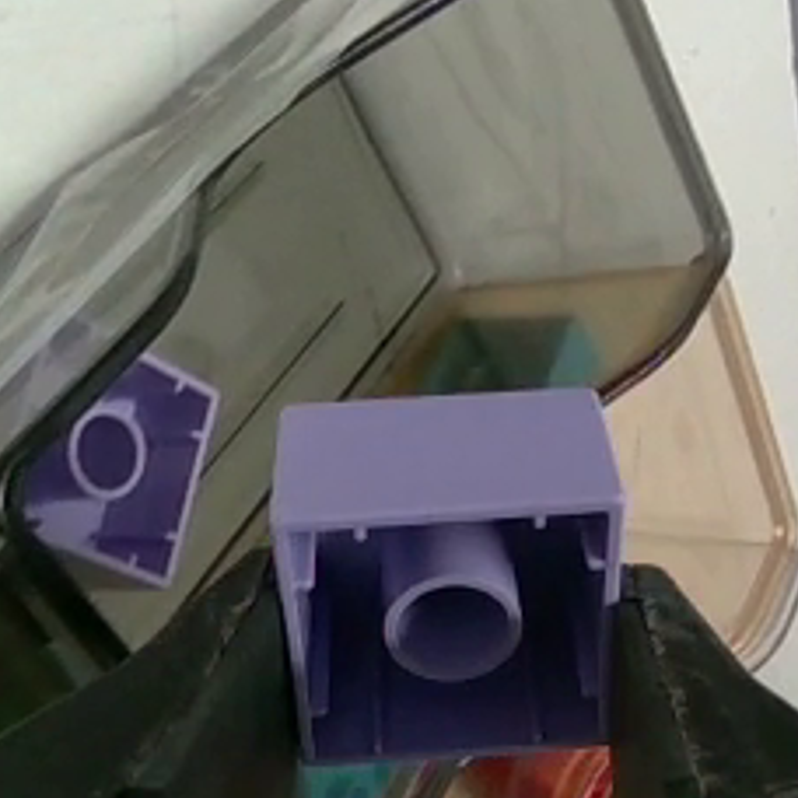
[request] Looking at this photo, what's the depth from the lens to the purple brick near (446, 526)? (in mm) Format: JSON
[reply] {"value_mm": 132}
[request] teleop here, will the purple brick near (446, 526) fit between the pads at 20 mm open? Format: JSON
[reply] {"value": false}
